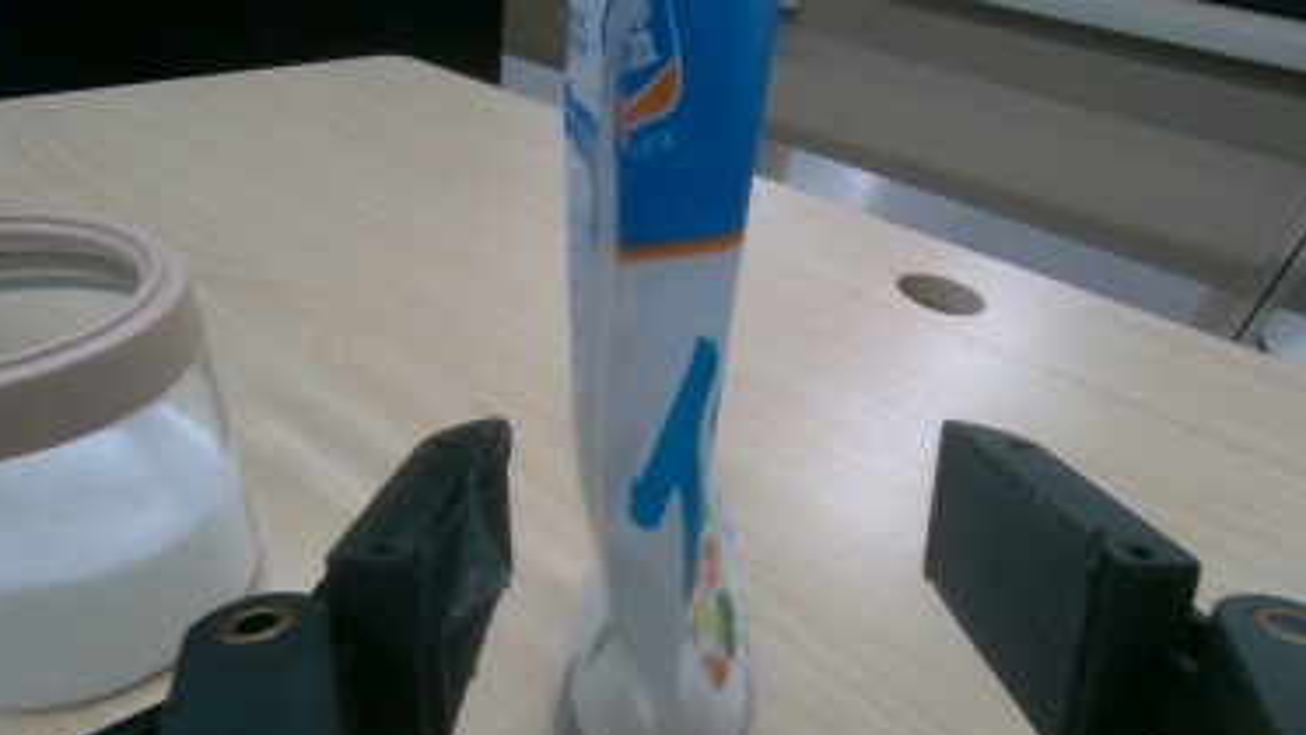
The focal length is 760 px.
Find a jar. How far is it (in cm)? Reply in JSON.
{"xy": [82, 530], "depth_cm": 15.8}
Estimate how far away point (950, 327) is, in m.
0.396
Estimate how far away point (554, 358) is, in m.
0.327
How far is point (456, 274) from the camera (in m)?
0.375
